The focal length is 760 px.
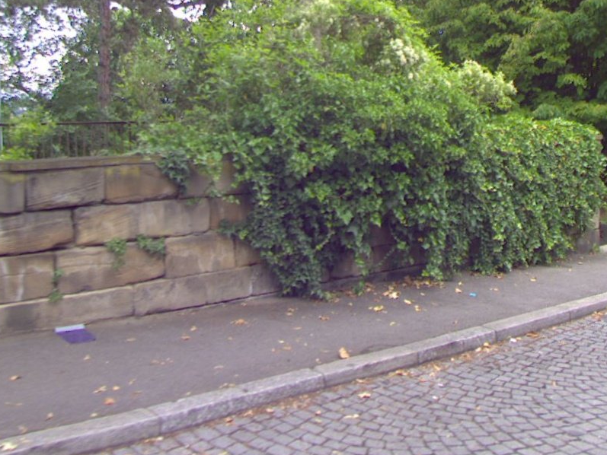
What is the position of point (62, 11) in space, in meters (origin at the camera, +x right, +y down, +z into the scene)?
(-8.15, -7.00, 24.69)

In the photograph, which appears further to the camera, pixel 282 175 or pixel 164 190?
pixel 282 175

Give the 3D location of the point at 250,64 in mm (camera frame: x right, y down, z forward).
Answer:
(-469, -1370, 6507)

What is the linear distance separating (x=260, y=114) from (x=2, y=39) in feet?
69.4

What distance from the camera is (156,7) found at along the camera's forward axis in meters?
26.7

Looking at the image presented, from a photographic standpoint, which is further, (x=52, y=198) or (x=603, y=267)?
(x=603, y=267)

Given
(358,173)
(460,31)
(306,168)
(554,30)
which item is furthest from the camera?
(460,31)

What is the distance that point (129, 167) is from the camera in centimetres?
534

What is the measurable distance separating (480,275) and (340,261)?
1697 millimetres

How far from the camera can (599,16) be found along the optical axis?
11498 mm

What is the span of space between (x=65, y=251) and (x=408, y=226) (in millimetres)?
3218

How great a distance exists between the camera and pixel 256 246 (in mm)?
6181

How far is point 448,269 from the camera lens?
7.74 metres

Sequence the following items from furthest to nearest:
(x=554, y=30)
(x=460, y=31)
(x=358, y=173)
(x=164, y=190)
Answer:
(x=460, y=31) > (x=554, y=30) > (x=358, y=173) > (x=164, y=190)

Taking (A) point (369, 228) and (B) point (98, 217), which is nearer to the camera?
(B) point (98, 217)

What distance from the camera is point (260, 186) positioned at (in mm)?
5980

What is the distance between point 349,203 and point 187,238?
146 centimetres

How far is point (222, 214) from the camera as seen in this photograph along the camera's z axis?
19.6ft

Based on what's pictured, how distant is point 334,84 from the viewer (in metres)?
6.29

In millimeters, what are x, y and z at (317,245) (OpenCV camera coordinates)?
(111, 138, 6358)

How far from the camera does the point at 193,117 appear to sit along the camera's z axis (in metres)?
7.03

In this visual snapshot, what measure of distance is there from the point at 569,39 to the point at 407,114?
592 cm

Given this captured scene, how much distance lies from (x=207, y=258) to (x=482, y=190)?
3.01 metres
